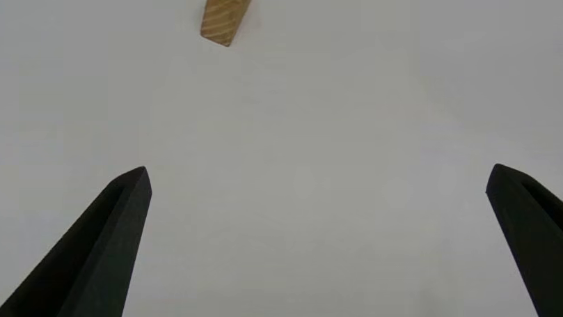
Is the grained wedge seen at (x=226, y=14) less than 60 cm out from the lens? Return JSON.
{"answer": true}
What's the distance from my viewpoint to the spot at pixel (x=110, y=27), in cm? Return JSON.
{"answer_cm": 35.2}
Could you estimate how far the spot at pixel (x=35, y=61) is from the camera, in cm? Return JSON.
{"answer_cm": 34.4}
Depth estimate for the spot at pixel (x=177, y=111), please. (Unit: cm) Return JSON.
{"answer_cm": 33.7}
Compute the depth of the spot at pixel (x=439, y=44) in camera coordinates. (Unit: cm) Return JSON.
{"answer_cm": 35.3}
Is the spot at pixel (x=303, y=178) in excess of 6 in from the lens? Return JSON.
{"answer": true}
